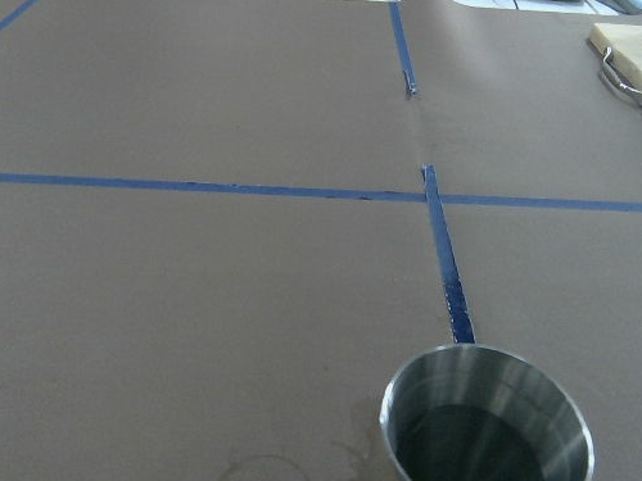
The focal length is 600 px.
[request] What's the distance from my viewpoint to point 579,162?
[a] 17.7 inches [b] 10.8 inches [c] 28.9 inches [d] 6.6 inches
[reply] a
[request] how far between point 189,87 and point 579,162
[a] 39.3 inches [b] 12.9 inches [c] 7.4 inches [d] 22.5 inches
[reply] b
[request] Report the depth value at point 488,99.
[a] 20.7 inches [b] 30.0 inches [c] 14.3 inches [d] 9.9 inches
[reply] a
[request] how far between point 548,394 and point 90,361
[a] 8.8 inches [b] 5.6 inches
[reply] a
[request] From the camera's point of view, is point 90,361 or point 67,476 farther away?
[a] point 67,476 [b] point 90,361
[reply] b
